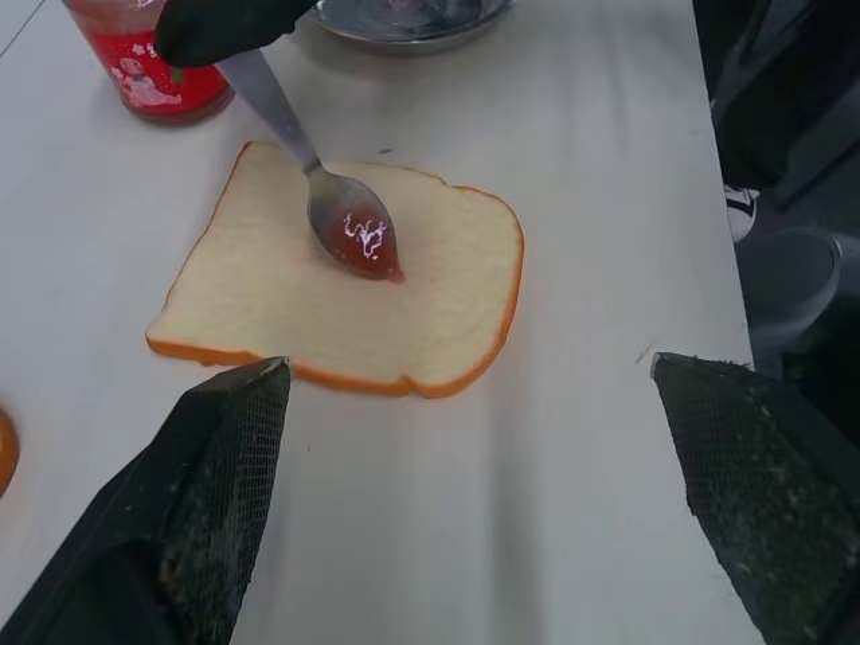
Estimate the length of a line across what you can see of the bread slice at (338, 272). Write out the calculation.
Actual span ≈ 13.7 cm
Endpoints: (197, 246), (515, 305)
Span in the image = √((515 − 197)² + (305 − 246)²) = 323 px
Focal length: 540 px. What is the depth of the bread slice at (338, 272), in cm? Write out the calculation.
Depth = focal length × actual span / span in the image = 540 × 13.7 / 323 = 22.9 cm
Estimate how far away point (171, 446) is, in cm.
6.5
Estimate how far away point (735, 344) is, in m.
0.215
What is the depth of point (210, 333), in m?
0.213
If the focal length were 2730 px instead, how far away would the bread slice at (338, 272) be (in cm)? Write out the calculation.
Depth = focal length × actual span / span in the image = 2730 × 13.7 / 323 = 115.8 cm
